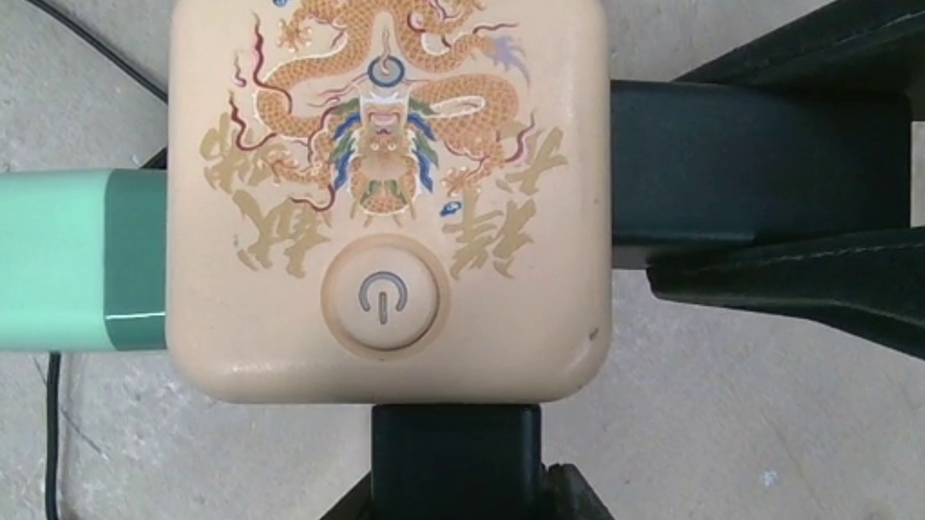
1. Q: lateral offset of the beige cube socket from the end effector's fingertips. Answer in centimetres.
left: 0.7 centimetres
2. What distance separates the beige cube socket from the camera?
a) 9.4 centimetres
b) 5.1 centimetres
a) 9.4 centimetres
